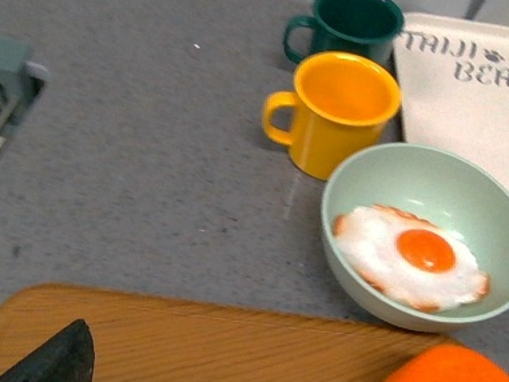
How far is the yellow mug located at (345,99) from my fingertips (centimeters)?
Estimated at 33.9 cm.
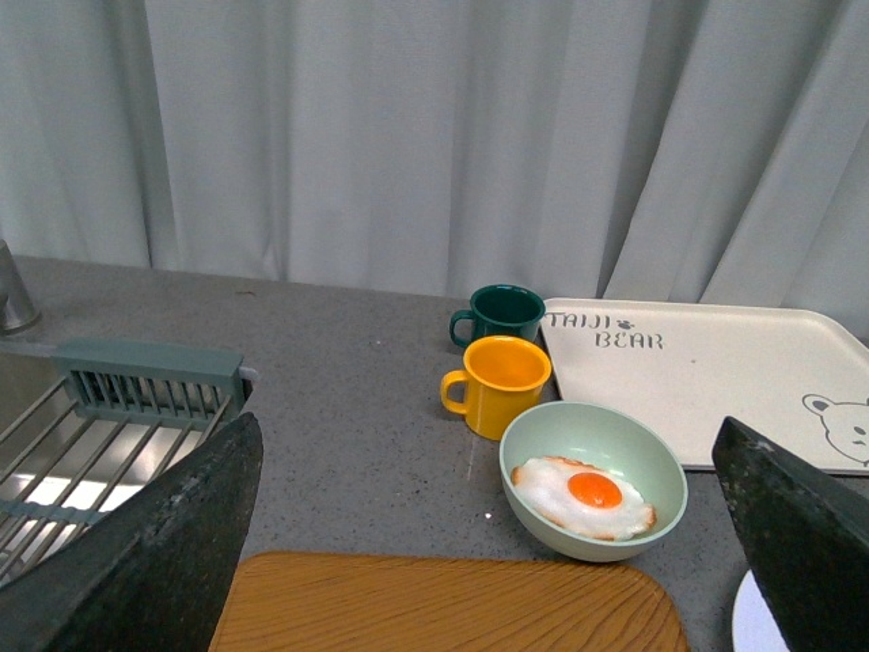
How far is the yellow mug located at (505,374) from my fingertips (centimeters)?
Estimated at 40.8 cm.
